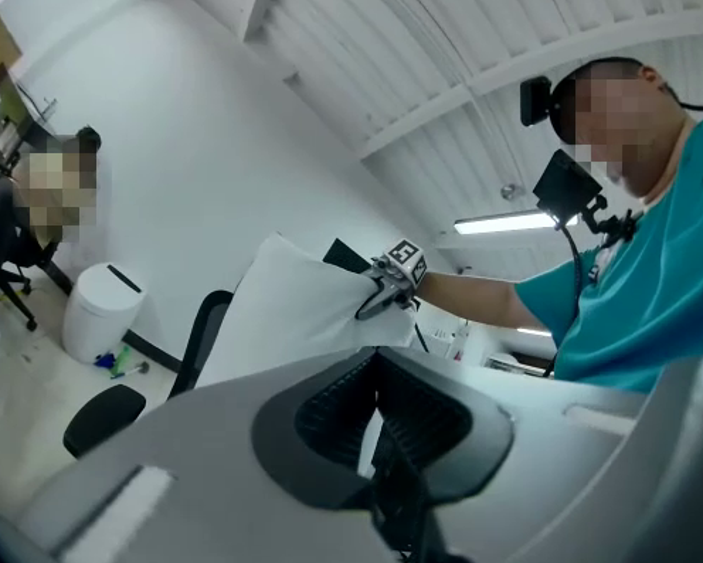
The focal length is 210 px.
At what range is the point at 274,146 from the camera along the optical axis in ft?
5.515

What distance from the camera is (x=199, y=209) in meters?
1.471

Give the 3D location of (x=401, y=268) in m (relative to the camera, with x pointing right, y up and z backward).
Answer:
(0.102, 0.025, -0.427)

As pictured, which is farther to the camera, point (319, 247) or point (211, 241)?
point (319, 247)

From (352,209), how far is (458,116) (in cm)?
135.5

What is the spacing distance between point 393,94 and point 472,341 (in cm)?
395.7

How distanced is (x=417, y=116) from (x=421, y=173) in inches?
29.91

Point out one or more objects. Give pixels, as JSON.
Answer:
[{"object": "cushion", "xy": [285, 305]}]

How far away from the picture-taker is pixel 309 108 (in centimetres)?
177.1

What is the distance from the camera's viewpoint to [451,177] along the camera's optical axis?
73.91 inches

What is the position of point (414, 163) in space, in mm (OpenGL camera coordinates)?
(652, 1243, -1981)

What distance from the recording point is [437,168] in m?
1.864

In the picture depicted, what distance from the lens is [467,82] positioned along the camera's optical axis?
905mm

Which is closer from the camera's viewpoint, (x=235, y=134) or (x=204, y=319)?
(x=204, y=319)

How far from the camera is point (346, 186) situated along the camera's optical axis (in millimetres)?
2116

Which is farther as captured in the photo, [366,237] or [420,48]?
[366,237]

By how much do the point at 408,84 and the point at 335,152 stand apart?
3.322 ft

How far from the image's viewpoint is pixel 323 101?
1787 millimetres
